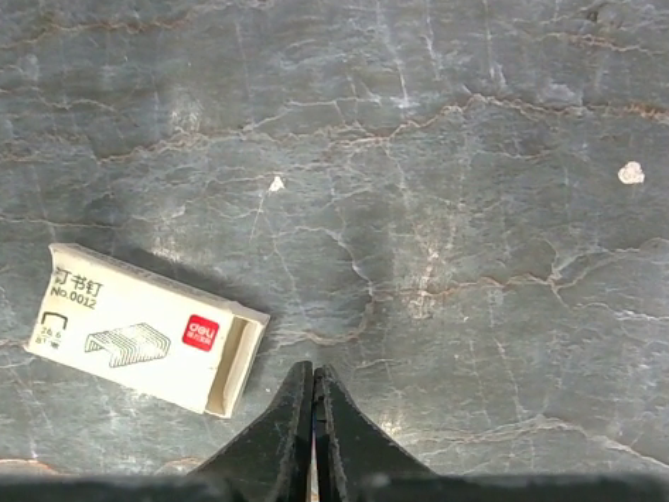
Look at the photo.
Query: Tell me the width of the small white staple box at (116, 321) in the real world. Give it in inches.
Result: The small white staple box at (116, 321): about 1.4 inches.
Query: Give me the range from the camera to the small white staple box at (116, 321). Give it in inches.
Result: Roughly 6.4 inches from the viewpoint.
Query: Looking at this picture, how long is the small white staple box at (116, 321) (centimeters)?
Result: Around 6.4 centimeters long.
